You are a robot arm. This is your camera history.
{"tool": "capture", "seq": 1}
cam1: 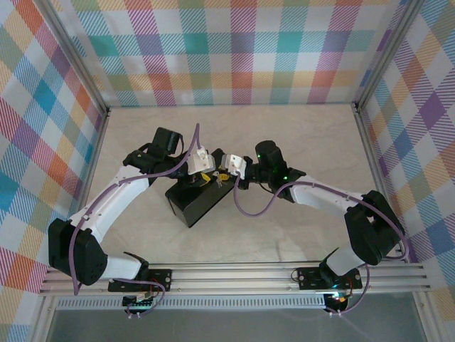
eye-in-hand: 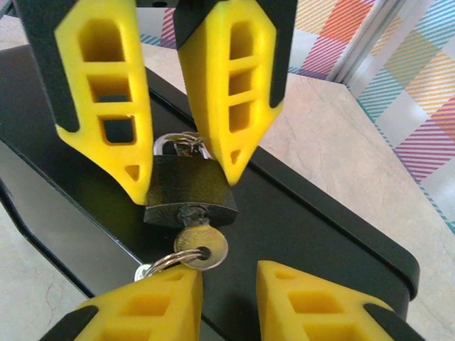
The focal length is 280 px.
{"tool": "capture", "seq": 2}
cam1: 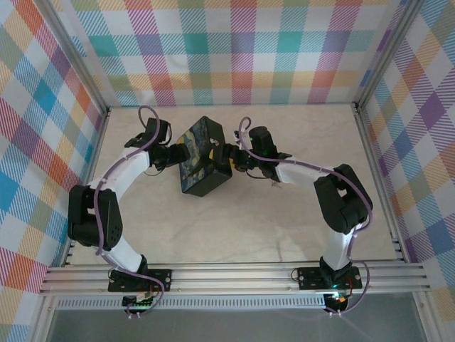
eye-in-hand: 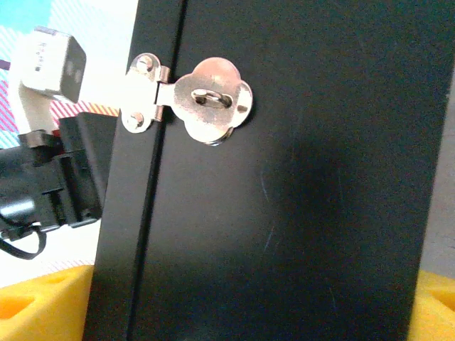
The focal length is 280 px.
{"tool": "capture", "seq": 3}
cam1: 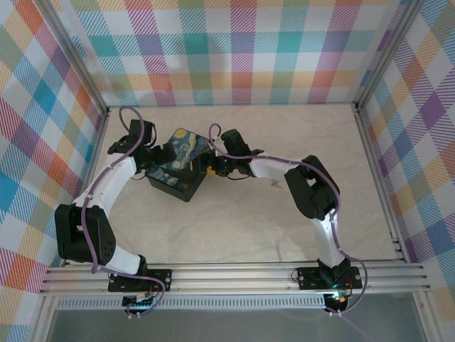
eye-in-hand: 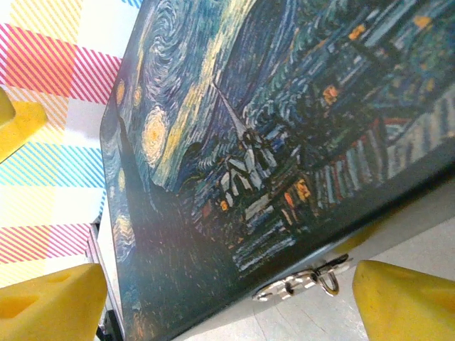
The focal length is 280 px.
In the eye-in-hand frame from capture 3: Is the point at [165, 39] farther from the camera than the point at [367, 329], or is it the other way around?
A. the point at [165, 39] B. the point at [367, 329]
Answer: A
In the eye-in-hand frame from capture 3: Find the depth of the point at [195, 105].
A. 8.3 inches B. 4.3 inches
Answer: B
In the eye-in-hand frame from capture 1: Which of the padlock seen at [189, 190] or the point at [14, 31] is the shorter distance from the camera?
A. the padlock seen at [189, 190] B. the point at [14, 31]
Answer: A
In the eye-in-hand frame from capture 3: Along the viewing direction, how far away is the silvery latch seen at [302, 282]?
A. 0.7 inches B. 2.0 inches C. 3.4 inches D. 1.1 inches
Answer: C
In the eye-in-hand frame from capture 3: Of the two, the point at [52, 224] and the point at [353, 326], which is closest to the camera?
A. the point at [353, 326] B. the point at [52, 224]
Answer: A
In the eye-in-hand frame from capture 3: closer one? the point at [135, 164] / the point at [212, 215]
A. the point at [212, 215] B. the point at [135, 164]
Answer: A
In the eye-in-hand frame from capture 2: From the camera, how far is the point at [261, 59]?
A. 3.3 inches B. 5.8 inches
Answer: A
